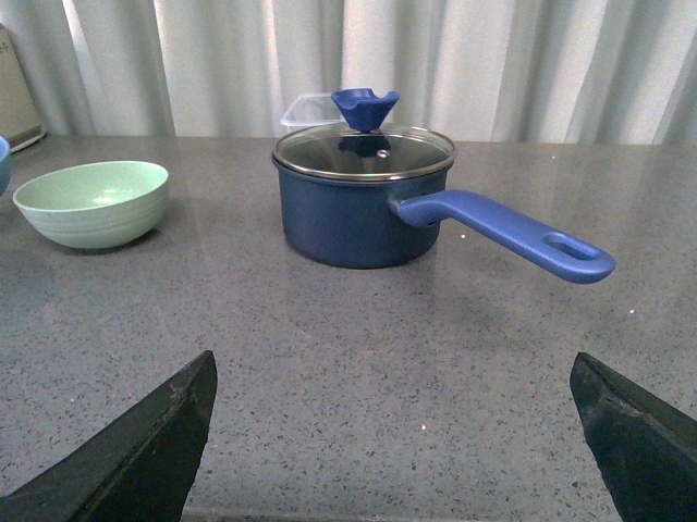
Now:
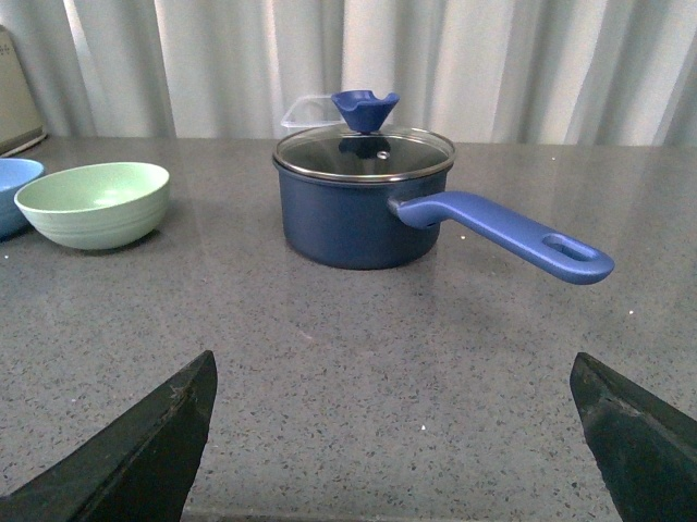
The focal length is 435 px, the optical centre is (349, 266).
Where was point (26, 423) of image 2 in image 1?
[25, 423]
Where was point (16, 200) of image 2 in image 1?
[15, 199]
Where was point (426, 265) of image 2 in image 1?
[426, 264]
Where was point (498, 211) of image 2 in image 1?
[498, 210]
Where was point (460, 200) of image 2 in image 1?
[460, 199]
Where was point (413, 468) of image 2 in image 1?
[413, 467]
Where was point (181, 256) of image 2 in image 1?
[180, 255]
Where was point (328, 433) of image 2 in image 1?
[328, 432]
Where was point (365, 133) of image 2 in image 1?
[365, 131]
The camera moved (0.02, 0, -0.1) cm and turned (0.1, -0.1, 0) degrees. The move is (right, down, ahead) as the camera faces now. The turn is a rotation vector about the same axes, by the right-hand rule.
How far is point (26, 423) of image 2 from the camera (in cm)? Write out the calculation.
In image 1: (25, 423)
Lens distortion: small
With the camera's turn undone = (25, 423) rotated by (-0.1, 0.1, 0) degrees = (26, 424)
Parallax in y = 424 - 423 = 1 px, too small to triangulate
Depth by eye: about 24.8 cm
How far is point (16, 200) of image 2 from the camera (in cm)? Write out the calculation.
In image 1: (15, 199)
Lens distortion: small
With the camera's turn undone = (15, 199) rotated by (-0.1, 0.1, 0) degrees = (16, 200)
Parallax in x = 16 - 16 = 0 px, too small to triangulate
Depth by eye: about 38.6 cm
